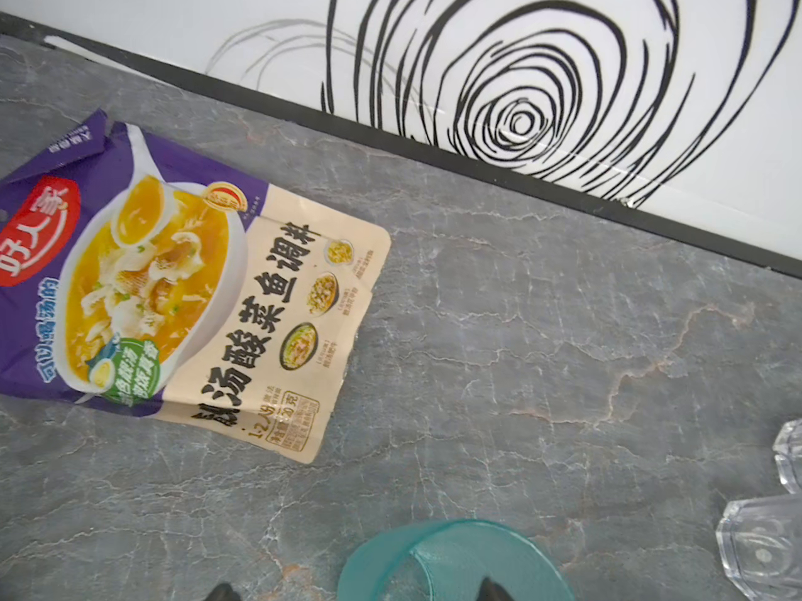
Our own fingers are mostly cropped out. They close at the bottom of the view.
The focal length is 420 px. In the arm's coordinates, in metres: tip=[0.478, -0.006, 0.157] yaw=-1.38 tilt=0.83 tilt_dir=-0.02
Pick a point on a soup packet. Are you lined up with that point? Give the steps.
Soup packet: at (153, 291)
Where the gripper would land if lowered vertically: (301, 549)
Offset right in the picture ≈ -0.091 m
Offset up in the picture ≈ 0.130 m
Picture right, in the arm's axes = (cos(yaw), sin(yaw)) = (cos(-1.38), sin(-1.38)) = (0.190, -0.982)
Picture up, in the arm's axes = (-sin(yaw), cos(yaw)) = (0.982, 0.190)
Move = offset right * picture right + offset up * picture up = -0.091 * (0.190, -0.982) + 0.130 * (0.982, 0.190) = (0.110, 0.114) m
Goal = tip + move = (0.478, -0.006) + (0.110, 0.114) = (0.588, 0.108) m
Length of the move = sqrt(0.110^2 + 0.114^2) = 0.158 m
Lined up (within 0.02 m)? 0.158 >= 0.02, so no
